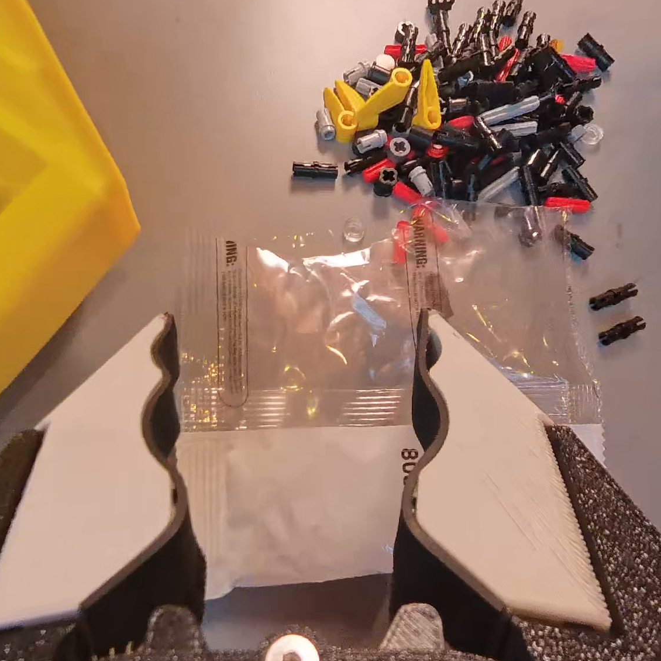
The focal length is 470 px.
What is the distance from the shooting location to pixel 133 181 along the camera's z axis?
0.536 ft

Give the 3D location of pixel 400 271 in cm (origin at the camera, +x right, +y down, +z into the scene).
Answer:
(2.4, -1.9, 17.0)

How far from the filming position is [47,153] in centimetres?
10.7

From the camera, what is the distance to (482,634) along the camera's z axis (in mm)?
64

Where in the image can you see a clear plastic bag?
[327, 340]

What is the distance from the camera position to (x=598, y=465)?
0.084 metres

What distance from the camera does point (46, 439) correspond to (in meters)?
0.083

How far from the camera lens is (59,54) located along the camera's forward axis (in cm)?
17.1

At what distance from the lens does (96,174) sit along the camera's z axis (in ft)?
0.345

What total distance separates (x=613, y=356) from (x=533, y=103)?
0.095 metres

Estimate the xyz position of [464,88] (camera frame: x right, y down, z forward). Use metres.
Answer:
(0.047, -0.086, 0.182)

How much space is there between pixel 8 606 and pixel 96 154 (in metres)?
0.086

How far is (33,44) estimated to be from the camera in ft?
0.265

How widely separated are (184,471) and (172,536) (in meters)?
0.078
